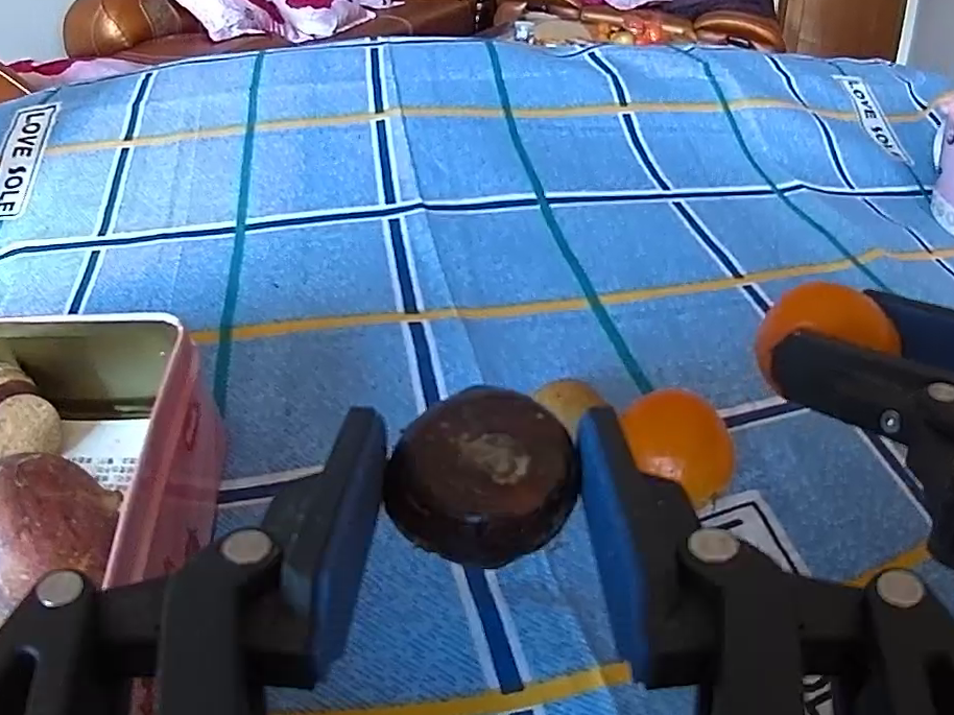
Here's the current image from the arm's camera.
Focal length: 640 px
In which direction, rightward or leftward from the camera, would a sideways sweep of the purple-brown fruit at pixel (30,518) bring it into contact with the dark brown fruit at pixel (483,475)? rightward
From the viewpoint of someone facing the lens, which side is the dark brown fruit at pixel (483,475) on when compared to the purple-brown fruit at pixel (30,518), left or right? left
